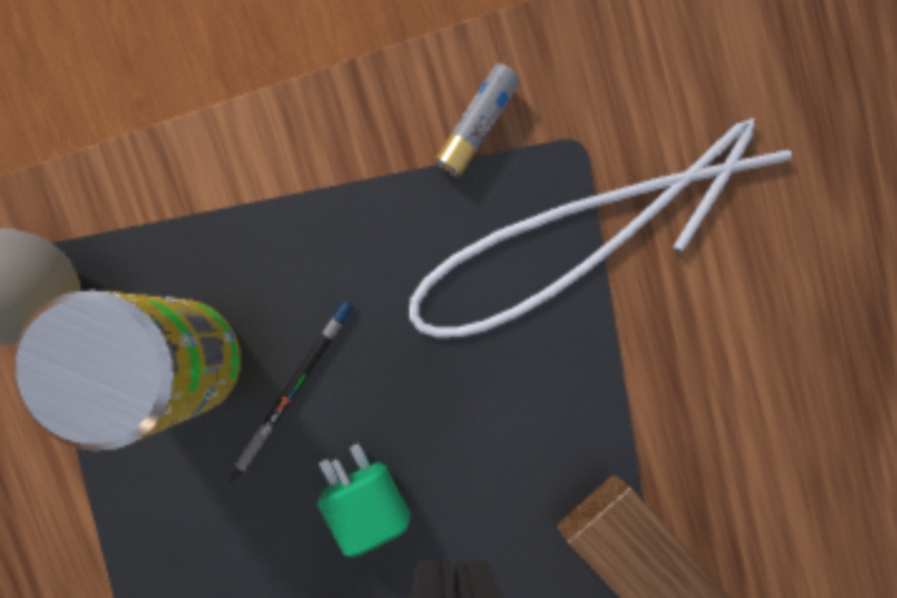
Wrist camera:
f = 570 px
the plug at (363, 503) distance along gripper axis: 196 mm
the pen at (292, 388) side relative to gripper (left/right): left
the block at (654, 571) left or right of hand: right
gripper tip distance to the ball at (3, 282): 296 mm
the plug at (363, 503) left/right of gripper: left
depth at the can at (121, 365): 259 mm
